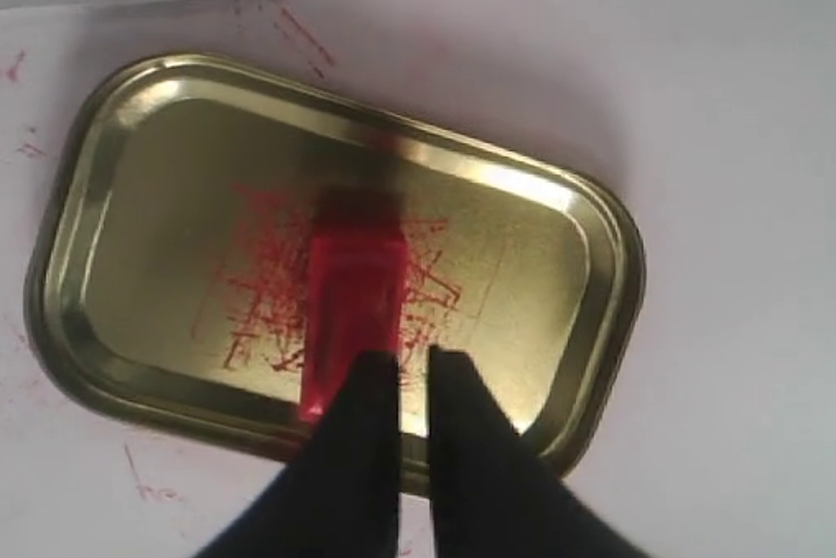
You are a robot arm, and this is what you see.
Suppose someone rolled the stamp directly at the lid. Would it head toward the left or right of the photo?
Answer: left
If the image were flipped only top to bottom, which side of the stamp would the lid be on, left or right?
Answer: left
